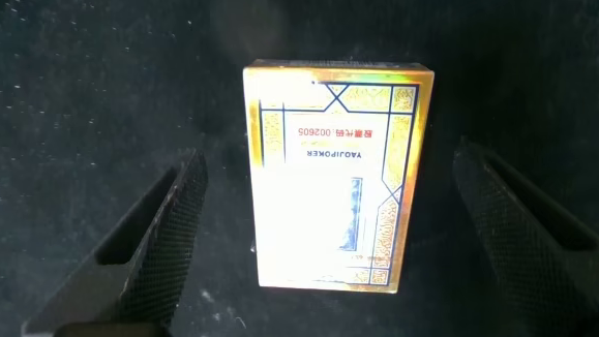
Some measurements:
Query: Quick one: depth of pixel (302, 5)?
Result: around 0.113 m
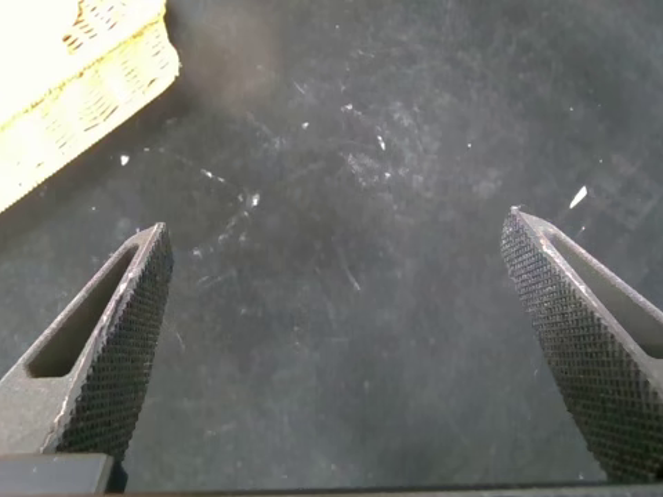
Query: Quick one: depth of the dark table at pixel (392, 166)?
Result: around 0.320 m
